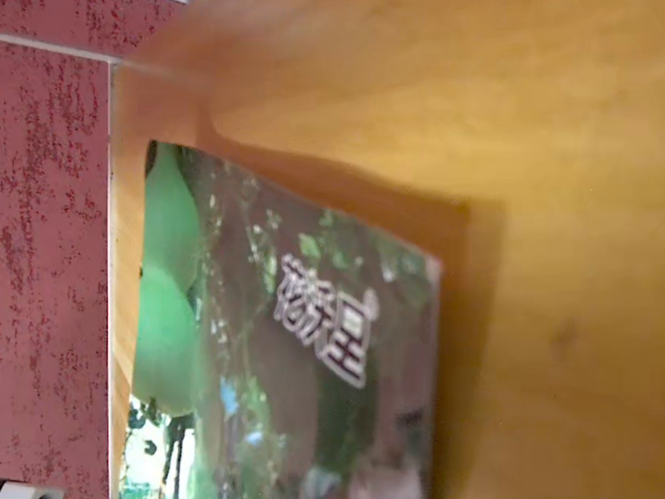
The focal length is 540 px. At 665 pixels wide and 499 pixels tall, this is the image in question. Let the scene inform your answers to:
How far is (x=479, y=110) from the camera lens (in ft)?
0.162

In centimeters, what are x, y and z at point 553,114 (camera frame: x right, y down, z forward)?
(1.8, -1.0, 4.2)

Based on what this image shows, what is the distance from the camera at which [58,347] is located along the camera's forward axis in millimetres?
699

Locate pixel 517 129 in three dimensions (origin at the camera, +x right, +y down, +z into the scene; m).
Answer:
(0.016, -0.010, 0.045)

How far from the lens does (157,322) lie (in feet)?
0.473

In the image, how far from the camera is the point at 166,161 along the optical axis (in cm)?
14.6

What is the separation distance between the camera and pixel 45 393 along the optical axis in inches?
27.28

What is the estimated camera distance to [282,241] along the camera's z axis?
3.50 inches

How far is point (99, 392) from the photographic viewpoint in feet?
2.341

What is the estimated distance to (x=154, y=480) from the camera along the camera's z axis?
0.460ft

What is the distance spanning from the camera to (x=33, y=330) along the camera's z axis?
691 mm

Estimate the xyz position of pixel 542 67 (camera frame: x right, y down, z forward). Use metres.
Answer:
(0.017, -0.014, 0.043)
